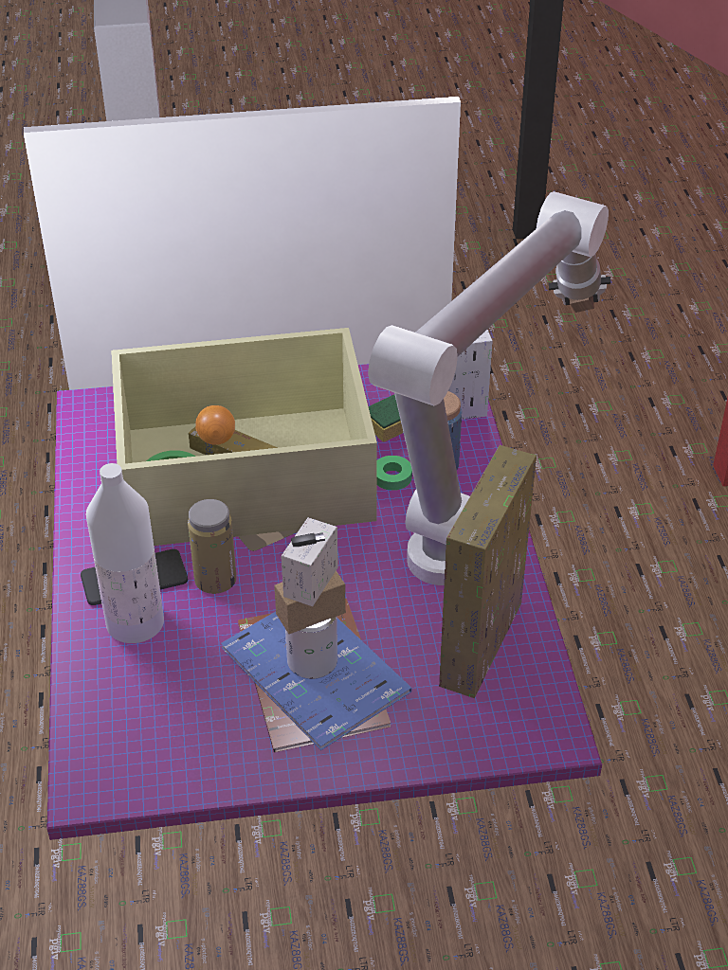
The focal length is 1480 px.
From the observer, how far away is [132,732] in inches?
82.74

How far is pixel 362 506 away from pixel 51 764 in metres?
0.647

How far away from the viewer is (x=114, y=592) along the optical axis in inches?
84.68

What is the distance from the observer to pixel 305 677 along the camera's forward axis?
214.0cm

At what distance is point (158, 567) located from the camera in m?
2.327

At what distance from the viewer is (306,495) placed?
7.716 feet

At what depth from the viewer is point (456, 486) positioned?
2178 millimetres

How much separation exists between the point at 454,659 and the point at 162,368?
2.478ft

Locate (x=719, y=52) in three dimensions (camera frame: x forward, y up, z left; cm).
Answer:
(532.1, 155.4, -127.8)

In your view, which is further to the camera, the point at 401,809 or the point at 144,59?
the point at 144,59

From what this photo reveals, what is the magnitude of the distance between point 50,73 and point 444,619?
3.905 meters

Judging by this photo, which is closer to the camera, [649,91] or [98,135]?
[98,135]

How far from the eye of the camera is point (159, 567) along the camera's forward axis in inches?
91.62

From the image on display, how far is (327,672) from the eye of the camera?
7.028 ft

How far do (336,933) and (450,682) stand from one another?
0.913 metres

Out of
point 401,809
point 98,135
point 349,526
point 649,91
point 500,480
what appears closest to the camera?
point 500,480

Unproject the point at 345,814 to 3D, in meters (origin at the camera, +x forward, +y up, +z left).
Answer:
(3.030, -0.674, 0.038)

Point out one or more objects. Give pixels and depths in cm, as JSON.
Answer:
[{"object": "USB stick", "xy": [307, 539], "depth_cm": 198.7}, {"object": "book", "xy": [320, 697], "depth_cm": 212.1}]
